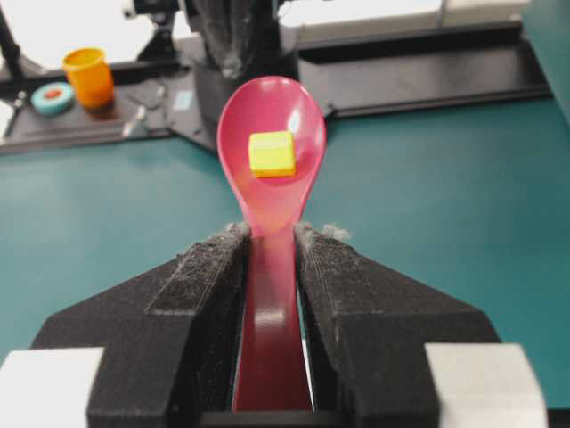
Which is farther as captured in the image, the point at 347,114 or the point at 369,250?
the point at 347,114

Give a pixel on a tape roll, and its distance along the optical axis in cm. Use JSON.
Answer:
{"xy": [53, 97], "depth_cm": 79.7}

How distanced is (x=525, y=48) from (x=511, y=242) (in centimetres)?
38.8

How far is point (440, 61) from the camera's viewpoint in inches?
31.39

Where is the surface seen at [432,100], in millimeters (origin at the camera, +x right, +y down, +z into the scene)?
(187, -150, 715)

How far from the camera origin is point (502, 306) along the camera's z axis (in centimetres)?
49.4

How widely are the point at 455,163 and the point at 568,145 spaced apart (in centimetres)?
13.1

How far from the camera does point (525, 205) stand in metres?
0.581

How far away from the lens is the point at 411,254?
0.544 meters

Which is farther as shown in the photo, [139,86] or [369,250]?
[139,86]

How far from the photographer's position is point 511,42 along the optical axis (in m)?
0.821

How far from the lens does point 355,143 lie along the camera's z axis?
26.59 inches

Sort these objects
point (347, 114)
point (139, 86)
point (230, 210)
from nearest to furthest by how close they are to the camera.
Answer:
1. point (230, 210)
2. point (347, 114)
3. point (139, 86)

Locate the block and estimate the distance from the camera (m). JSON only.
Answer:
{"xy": [272, 153], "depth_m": 0.185}

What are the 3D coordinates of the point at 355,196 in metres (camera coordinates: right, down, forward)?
(0.078, -0.027, 0.608)

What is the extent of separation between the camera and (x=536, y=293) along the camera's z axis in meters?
0.501

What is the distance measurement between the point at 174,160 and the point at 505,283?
385 millimetres

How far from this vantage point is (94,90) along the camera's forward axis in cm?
77.0

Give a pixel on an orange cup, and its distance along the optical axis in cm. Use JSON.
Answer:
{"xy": [88, 77], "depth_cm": 75.4}

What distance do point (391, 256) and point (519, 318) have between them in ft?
0.404
